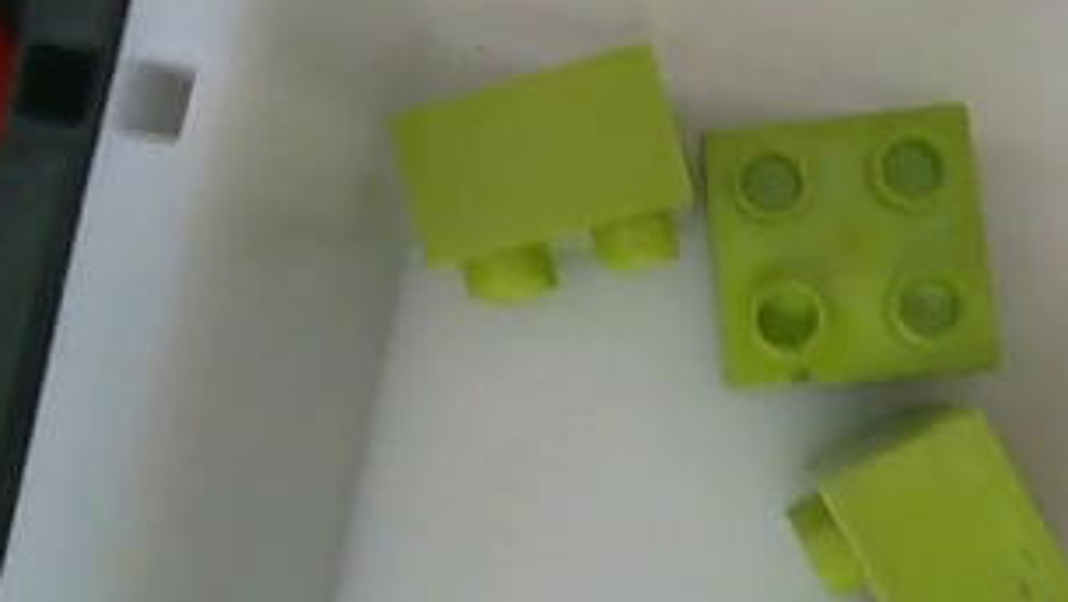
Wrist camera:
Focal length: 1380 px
The z-distance from the camera to the white bin at (425, 589) is 184 mm.
Measured across, the green brick at (845, 222) comes to 31 mm.
Measured in 3D, the distance from the green brick at (845, 222) to the white bin at (425, 589) is 74 mm.
